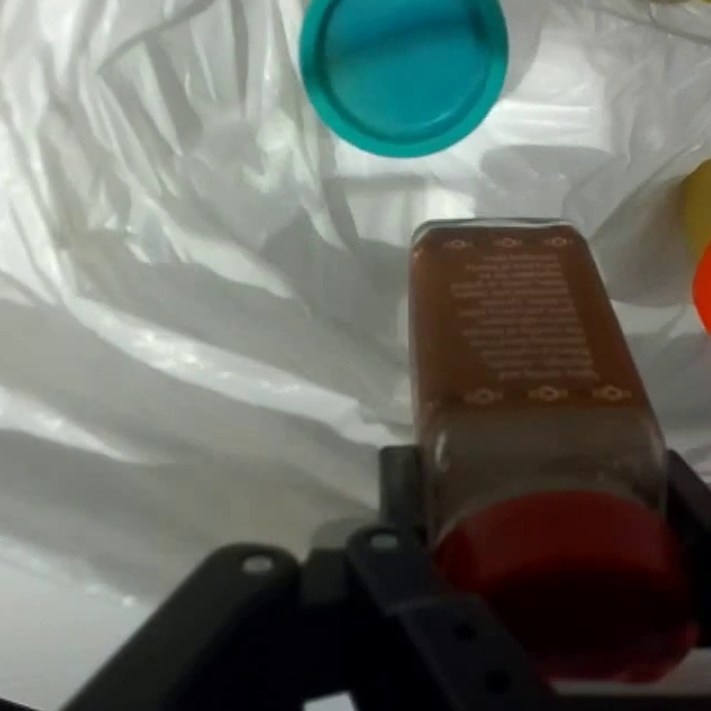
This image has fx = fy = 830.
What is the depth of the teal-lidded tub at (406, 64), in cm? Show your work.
Actual size ≈ 5.1 cm
Edge pixels: (299, 64), (507, 64)
Size in the image = 507 - 299 = 208 px
Depth = focal length * actual size / size in the image = 830 * 5.1 / 208 = 20.4 cm
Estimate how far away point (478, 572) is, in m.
0.12
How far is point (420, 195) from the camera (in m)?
0.28
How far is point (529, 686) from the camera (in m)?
0.09
